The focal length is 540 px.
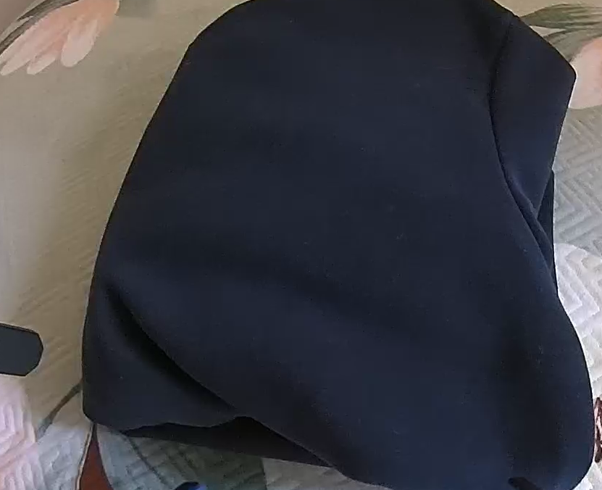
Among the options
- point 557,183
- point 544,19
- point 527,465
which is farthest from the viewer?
point 544,19

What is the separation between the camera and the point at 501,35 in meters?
0.309

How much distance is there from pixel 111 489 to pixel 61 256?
0.162 metres

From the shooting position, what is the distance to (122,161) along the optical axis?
380 mm

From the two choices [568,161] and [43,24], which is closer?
[568,161]

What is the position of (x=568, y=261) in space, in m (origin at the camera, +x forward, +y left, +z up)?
(0.280, -0.151, -0.005)

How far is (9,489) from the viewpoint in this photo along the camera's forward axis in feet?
0.814

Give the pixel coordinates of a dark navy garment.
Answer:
(343, 228)

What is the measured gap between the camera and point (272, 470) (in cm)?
23.5

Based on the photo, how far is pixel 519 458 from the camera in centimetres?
20.3

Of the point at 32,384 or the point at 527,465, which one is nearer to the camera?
the point at 527,465

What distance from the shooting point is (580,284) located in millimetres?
271

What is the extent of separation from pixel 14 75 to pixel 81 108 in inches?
6.19

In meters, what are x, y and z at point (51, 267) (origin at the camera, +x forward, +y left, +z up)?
(0.333, 0.167, -0.008)

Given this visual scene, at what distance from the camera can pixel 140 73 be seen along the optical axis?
44.8 cm

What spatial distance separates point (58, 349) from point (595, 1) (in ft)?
1.780

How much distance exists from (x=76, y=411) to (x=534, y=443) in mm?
235

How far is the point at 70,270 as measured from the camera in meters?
0.327
